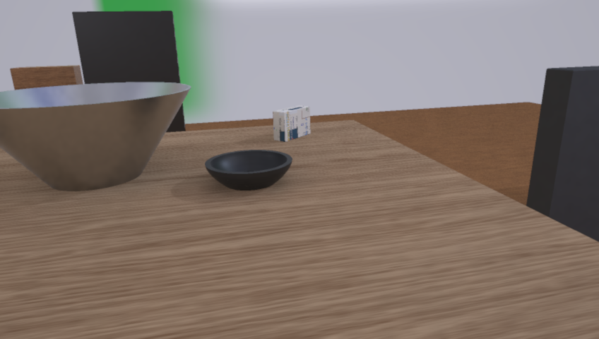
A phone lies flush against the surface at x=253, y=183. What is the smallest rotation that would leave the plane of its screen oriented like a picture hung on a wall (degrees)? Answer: 42
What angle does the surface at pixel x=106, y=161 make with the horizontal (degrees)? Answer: 55
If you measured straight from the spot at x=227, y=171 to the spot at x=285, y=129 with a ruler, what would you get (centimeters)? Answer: 16
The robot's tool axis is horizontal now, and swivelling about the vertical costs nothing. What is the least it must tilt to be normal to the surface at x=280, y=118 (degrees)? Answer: 0
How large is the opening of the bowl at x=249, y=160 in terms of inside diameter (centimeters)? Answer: 7
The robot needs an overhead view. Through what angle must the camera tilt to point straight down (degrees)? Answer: 73
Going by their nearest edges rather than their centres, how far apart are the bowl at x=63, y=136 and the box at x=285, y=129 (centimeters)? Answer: 13
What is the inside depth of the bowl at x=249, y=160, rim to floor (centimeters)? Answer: 2
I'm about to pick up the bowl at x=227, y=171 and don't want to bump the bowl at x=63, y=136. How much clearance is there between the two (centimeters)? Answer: 5
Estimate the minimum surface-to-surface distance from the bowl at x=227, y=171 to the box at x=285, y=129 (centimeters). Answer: 12
